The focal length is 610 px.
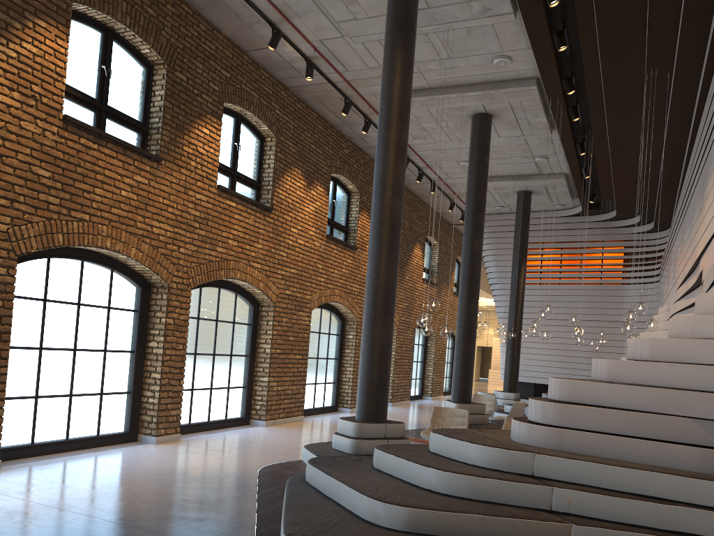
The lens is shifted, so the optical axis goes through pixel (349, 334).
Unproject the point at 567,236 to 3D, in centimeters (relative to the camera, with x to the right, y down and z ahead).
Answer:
(653, -292, 1841)

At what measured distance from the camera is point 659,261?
16536 millimetres

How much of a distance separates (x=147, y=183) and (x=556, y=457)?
6268 mm

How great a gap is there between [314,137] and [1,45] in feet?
22.1

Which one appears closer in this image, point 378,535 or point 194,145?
point 378,535

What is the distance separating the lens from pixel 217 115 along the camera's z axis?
9319 mm

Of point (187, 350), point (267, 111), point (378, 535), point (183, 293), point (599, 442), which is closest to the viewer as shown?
point (378, 535)

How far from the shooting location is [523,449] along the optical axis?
14.5 feet

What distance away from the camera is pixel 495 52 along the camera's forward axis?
30.4 ft

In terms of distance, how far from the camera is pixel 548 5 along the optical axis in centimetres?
721

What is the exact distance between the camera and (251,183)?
35.0 feet

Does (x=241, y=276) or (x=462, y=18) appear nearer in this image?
(x=462, y=18)

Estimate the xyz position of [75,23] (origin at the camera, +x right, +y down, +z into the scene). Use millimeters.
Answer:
(-3233, -3666, 7248)

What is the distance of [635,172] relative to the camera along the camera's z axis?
13211 millimetres

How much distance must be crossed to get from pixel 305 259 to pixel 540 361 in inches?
384

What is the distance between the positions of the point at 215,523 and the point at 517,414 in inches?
312

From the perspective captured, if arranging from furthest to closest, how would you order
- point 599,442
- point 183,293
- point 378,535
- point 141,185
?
1. point 183,293
2. point 141,185
3. point 599,442
4. point 378,535

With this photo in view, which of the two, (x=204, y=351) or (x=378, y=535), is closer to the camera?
(x=378, y=535)

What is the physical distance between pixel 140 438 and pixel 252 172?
195 inches

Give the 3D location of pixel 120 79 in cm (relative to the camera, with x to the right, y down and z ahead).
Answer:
(-295, -328, 793)

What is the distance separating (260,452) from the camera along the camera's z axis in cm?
852

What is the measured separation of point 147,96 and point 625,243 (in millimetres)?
14061

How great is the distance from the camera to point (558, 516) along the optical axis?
13.3ft
